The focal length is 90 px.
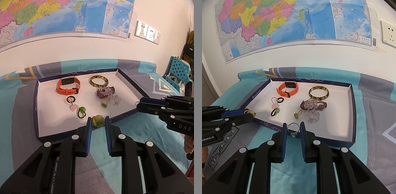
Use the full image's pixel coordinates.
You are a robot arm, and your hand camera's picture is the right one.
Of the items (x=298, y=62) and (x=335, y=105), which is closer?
(x=335, y=105)

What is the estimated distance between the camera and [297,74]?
366 mm

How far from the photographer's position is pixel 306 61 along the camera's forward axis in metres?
0.343

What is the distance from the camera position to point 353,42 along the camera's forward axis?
22.9cm

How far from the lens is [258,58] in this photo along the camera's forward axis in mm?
414

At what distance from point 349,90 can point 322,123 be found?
14.6 centimetres

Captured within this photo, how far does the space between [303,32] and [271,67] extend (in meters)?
0.226

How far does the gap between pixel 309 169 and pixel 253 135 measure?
5.97 inches

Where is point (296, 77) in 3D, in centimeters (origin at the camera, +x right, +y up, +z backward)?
(-0.9, 8.2, -37.8)

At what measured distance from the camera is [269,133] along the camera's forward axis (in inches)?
7.46

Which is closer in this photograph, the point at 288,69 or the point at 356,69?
the point at 356,69

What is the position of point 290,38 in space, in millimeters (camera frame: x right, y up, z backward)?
(-28, 229, -303)

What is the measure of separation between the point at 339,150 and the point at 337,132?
0.382ft

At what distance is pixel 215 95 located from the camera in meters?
0.957

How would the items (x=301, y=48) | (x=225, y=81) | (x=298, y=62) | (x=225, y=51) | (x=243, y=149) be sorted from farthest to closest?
(x=225, y=81) → (x=225, y=51) → (x=298, y=62) → (x=301, y=48) → (x=243, y=149)

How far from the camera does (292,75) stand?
377 millimetres

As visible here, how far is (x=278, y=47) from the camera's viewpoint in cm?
34.5
